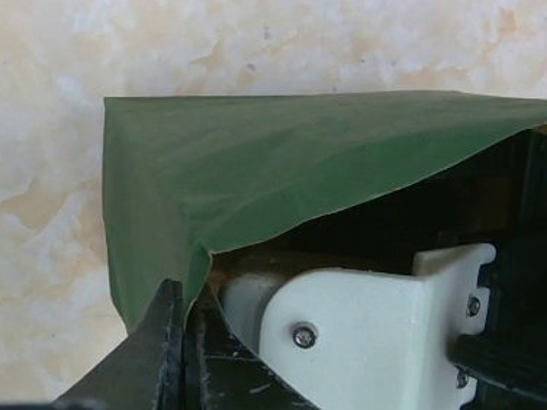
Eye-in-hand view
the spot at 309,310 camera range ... 14 centimeters.
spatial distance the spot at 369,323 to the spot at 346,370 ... 1 centimeter.
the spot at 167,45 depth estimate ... 40 centimeters.
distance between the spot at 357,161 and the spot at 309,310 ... 3 centimeters.
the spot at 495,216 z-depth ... 20 centimeters.
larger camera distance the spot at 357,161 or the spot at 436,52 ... The spot at 436,52.
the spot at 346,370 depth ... 14 centimeters.
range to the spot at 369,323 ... 14 centimeters.
